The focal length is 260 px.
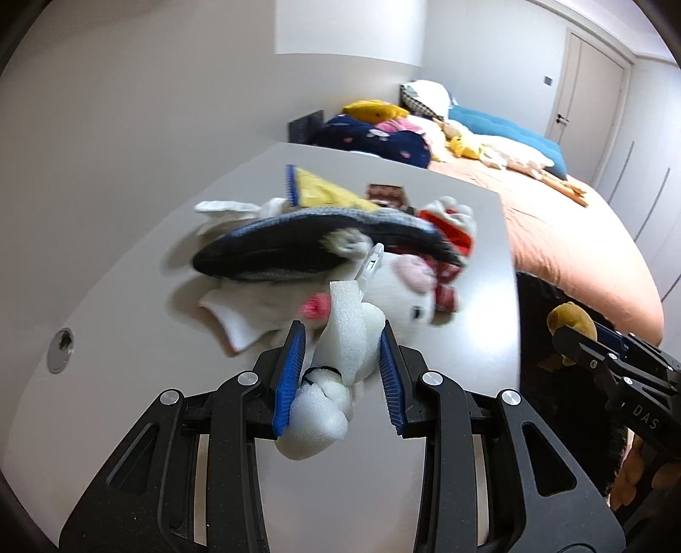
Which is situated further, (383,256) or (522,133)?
(522,133)

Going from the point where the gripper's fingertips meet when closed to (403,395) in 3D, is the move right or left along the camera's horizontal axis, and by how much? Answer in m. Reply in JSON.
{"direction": "right", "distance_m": 0.019}

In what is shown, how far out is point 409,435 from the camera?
0.07 metres

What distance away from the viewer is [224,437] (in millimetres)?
51

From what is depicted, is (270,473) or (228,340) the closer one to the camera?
(270,473)

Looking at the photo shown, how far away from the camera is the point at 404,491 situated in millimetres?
130

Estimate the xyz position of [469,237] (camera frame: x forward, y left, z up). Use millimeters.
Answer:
(295, -156, 40)

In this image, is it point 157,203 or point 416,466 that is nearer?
point 416,466

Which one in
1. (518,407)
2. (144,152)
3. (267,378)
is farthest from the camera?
(144,152)

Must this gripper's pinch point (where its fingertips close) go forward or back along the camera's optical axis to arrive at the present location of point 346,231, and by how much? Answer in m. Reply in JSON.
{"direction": "forward", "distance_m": 0.057}

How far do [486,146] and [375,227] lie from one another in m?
1.59

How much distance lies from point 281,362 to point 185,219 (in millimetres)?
340

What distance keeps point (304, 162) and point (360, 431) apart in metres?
0.45

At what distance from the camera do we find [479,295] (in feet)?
0.84

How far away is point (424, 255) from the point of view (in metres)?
0.23

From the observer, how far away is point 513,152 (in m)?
1.25

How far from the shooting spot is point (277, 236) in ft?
0.65

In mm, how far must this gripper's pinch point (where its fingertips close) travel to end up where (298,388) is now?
42

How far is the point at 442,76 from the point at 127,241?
119.36 inches

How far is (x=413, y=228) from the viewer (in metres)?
0.22

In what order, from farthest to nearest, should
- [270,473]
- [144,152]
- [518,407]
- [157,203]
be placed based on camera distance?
[157,203]
[144,152]
[270,473]
[518,407]

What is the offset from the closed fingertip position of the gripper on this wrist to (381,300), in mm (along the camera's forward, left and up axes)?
(34, -24, 15)

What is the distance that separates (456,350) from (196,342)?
235mm

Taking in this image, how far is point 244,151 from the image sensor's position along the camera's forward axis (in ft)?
1.51

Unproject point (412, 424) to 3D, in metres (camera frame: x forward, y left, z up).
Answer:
(0.063, -0.020, -0.044)

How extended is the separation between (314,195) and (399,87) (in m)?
1.72

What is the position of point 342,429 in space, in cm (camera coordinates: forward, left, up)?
(8.6, 0.0, -6.0)
